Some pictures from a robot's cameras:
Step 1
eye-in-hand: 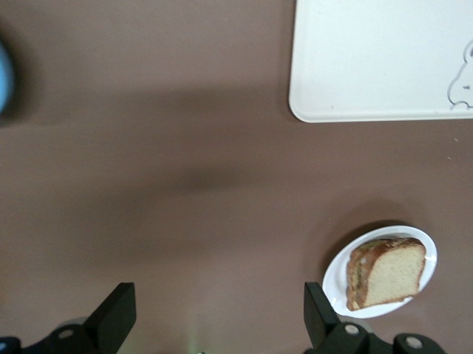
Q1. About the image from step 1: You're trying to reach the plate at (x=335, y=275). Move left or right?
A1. right

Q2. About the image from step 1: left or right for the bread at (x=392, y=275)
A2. right

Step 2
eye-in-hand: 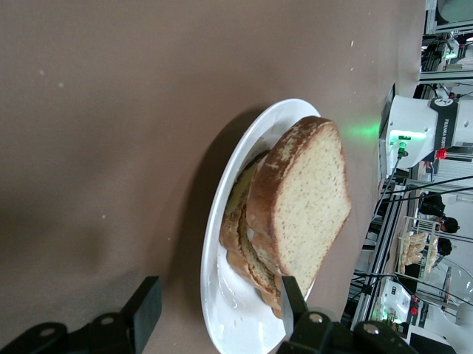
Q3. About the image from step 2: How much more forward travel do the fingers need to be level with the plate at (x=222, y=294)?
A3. 1.8 in

